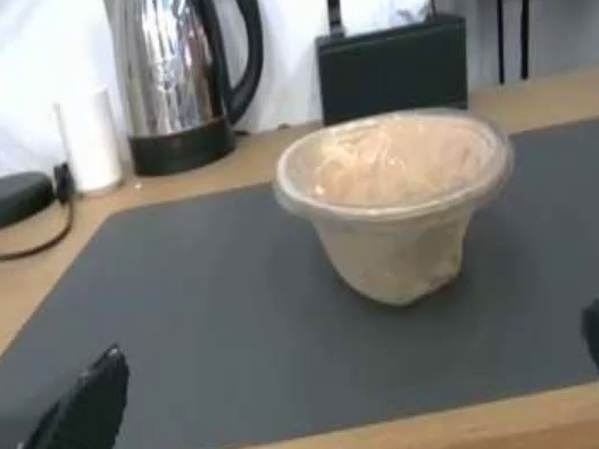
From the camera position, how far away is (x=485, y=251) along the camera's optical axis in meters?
0.385

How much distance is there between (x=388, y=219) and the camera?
0.289 metres

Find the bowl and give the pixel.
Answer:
(393,199)

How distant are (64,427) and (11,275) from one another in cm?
49.7

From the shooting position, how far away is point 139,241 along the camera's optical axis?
536 millimetres

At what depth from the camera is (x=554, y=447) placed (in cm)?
23.2

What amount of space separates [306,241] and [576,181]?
229 millimetres

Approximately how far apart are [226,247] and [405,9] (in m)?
0.431

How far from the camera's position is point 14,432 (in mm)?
82

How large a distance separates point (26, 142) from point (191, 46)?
34.3cm

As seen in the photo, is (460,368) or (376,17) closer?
(460,368)

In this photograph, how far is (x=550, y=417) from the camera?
23.6 centimetres

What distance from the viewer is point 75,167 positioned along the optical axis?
70.7cm

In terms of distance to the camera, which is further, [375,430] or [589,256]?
[589,256]

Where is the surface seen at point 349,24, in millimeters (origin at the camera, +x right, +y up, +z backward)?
(70, 206, -785)

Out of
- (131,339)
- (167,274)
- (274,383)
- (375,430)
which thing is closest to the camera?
(375,430)

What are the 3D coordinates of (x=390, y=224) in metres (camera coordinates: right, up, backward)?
(0.048, 0.000, -0.292)

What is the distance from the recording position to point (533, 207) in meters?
0.431
